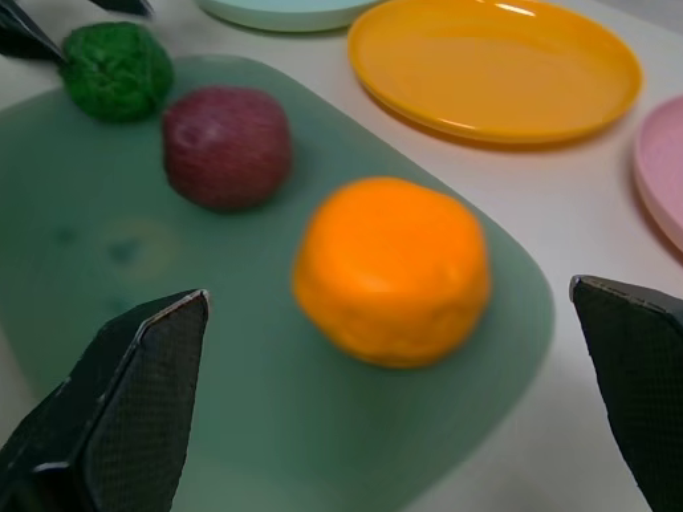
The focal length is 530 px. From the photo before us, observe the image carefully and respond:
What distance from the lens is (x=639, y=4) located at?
0.48 m

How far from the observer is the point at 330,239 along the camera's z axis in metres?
0.18

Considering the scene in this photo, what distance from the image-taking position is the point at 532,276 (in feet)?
0.80

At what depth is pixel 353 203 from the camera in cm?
19.4

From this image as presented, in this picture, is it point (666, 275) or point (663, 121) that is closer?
point (666, 275)

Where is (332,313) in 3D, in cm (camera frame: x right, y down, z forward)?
(-0.3, 2.0, 18.2)

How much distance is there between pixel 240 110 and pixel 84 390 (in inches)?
7.57

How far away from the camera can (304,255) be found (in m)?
0.19

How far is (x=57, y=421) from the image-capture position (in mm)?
59

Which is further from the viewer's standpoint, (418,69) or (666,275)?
(418,69)

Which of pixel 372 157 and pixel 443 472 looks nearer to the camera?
pixel 443 472

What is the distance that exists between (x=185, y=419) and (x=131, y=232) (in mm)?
188

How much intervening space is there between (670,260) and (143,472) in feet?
0.88

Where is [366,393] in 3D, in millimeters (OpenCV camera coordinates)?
(10, 52, 198)

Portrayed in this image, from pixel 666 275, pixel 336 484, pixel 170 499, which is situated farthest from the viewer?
pixel 666 275

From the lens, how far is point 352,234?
0.18 m

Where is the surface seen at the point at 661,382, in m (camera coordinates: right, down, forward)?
(0.045, 0.018, 0.073)

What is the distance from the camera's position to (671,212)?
258 millimetres

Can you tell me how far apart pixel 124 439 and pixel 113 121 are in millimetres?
279

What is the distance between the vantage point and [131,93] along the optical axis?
0.29 m

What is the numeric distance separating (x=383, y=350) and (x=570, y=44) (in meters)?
0.33

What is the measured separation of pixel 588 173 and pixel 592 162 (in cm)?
1.2

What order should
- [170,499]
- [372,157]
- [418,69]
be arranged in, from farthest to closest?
1. [418,69]
2. [372,157]
3. [170,499]
